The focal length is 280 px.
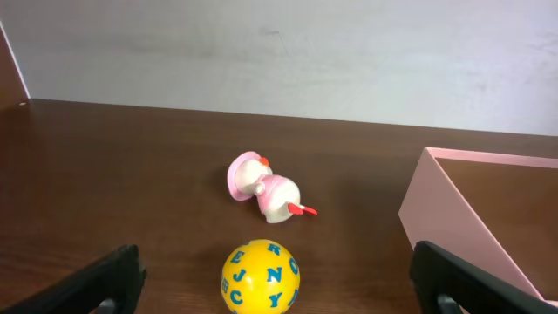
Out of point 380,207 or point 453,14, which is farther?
point 453,14

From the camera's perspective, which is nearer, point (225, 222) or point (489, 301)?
point (489, 301)

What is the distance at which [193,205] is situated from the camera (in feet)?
1.180

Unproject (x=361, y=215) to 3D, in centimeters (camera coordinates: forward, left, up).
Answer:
(36.7, -10.5, -7.5)

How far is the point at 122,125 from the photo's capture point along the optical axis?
1.743 feet

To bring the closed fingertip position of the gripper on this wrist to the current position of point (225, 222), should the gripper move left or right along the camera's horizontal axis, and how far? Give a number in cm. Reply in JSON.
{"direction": "left", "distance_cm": 6.4}

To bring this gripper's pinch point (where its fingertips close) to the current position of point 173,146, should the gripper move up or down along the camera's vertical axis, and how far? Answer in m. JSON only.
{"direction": "up", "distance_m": 0.054}

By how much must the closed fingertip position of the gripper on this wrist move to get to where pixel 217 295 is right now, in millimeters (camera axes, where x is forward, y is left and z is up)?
(165, 57, -93)

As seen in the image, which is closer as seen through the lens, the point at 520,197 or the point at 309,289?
the point at 309,289

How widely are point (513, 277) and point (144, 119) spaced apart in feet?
1.911

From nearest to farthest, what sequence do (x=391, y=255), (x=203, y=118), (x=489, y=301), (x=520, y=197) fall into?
(x=489, y=301) < (x=391, y=255) < (x=520, y=197) < (x=203, y=118)

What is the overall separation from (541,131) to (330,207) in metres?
0.604

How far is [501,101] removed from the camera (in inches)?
23.70

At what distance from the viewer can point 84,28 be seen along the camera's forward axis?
1.762 feet

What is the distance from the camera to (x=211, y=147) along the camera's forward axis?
1.586 feet

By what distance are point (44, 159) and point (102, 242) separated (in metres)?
0.222

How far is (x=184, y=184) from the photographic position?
395 millimetres

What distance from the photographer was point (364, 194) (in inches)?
16.01

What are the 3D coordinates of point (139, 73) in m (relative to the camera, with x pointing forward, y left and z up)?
(0.578, 0.288, 0.173)

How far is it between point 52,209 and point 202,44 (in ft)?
1.231

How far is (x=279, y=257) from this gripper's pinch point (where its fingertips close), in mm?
146

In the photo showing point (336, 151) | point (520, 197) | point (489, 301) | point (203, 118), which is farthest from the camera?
point (203, 118)

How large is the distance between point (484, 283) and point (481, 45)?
0.643 metres

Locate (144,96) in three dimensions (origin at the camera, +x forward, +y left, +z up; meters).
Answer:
(0.600, 0.289, 0.131)

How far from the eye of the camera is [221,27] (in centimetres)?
53.5

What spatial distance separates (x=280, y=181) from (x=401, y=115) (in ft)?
1.333

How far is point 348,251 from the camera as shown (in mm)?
314
